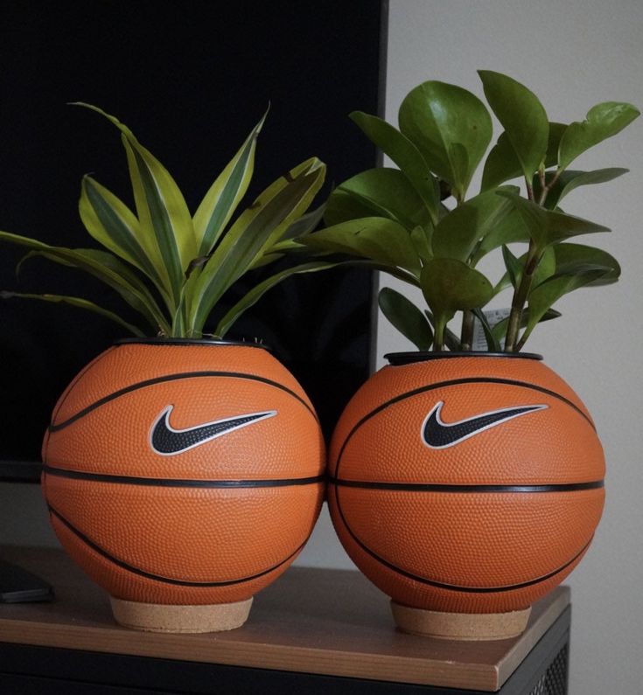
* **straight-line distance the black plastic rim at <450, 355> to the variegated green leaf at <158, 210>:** 8.9 inches.
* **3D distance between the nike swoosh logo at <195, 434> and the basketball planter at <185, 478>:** 1.1 inches.
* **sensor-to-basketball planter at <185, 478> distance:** 34.2 inches.
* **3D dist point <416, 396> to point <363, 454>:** 2.0 inches.
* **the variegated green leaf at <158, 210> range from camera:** 37.8 inches.
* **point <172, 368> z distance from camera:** 35.2 inches.
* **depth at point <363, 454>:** 35.3 inches.
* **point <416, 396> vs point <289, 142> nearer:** Point <416, 396>.
